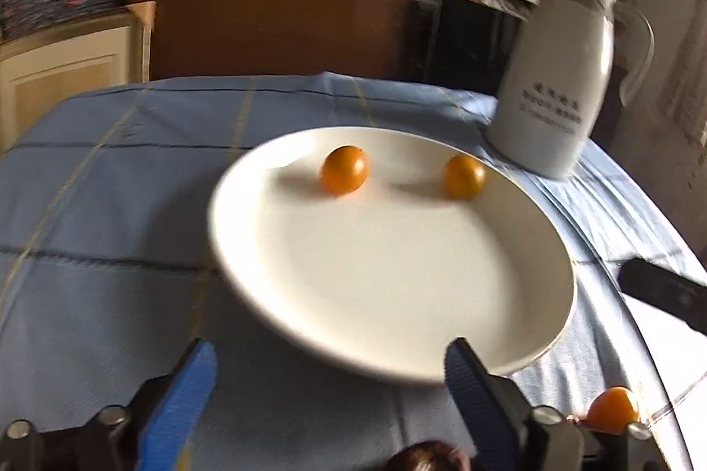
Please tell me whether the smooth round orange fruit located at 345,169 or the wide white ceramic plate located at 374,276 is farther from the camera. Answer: The smooth round orange fruit
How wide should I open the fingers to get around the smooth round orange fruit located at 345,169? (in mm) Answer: 38 mm
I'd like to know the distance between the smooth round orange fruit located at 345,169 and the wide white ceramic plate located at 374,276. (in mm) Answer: 92 mm
